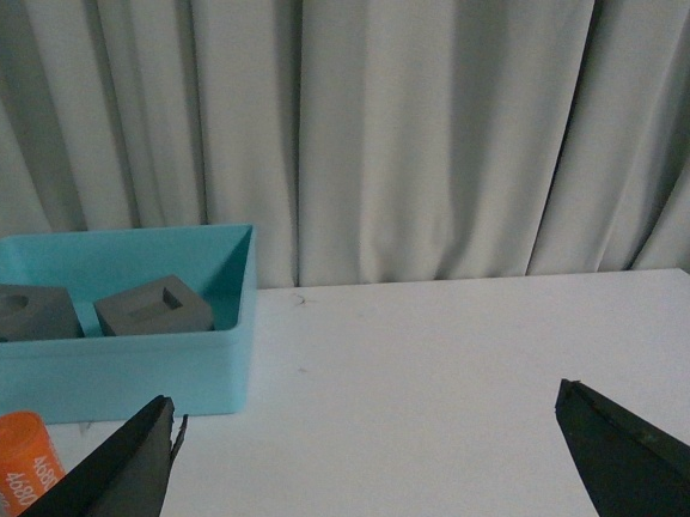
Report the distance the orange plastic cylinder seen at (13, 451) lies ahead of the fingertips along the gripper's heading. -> 14.8cm
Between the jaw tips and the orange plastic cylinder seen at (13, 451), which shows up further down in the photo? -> the orange plastic cylinder seen at (13, 451)
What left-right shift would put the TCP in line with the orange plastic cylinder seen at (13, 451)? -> left by 20.9cm
